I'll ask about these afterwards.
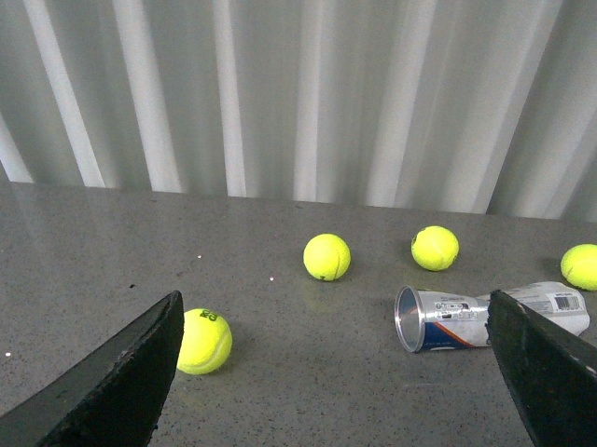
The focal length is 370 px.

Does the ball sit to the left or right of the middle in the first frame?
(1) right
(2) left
2
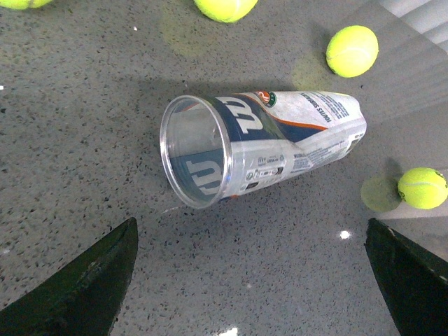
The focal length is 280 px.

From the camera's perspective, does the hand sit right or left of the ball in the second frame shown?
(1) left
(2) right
1
